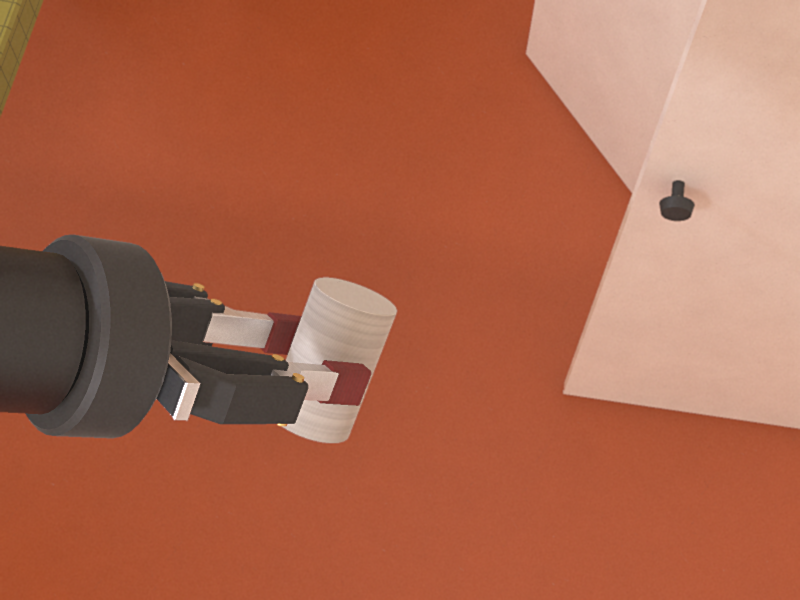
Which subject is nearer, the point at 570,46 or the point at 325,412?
the point at 325,412

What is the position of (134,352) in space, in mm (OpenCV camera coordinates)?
(-89, 18, 452)

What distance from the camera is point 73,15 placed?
1744 mm

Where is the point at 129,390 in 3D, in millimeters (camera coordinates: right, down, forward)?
(-91, 30, 456)

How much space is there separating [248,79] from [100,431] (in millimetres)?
1286

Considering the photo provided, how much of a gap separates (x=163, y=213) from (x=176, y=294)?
3.658 ft

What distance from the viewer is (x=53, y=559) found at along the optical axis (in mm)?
1463

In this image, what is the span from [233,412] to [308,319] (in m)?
0.077

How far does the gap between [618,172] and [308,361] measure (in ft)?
3.842

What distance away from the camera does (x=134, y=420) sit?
1.533ft

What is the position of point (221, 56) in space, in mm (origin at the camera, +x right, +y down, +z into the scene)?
(-227, -309, 1722)

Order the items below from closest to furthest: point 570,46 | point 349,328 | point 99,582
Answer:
point 349,328 → point 99,582 → point 570,46

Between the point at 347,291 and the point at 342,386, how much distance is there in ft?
0.139

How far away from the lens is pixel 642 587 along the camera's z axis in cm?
145.9

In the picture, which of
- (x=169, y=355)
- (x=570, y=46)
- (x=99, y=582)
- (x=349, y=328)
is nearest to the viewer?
(x=169, y=355)

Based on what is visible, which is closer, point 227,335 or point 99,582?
point 227,335

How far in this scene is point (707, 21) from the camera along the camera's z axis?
88.0 cm

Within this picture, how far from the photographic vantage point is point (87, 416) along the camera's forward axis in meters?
0.455

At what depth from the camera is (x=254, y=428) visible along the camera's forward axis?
152.5 centimetres

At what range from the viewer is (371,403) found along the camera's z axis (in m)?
1.539

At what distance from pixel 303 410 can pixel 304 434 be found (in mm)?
10

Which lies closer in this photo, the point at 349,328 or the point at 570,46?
the point at 349,328

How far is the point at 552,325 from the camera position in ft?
5.182
